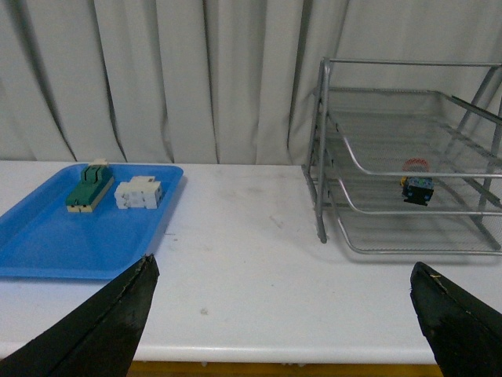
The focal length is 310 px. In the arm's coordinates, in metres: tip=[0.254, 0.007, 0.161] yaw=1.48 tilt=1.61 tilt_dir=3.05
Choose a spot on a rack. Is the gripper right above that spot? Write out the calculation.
Rack: pixel (321, 157)
Going straight down, the gripper lands: below the picture
Error right in the picture: about 0.109 m
Error up in the picture: about 0.387 m
Picture right, in the arm's axes = (cos(yaw), sin(yaw)) = (cos(1.48), sin(1.48)) = (0.091, 0.996)
Picture up, in the arm's axes = (-sin(yaw), cos(yaw)) = (-0.996, 0.091)
Move = error right * picture right + error up * picture up = 0.109 * (0.091, 0.996) + 0.387 * (-0.996, 0.091) = (-0.376, 0.144) m
Goal = tip + move = (0.254, 0.007) + (-0.376, 0.144) = (-0.122, 0.151) m
Distance to move = sqrt((-0.376)^2 + 0.144^2) = 0.403 m
Lined up (within 0.02 m)? 0.403 >= 0.02, so no
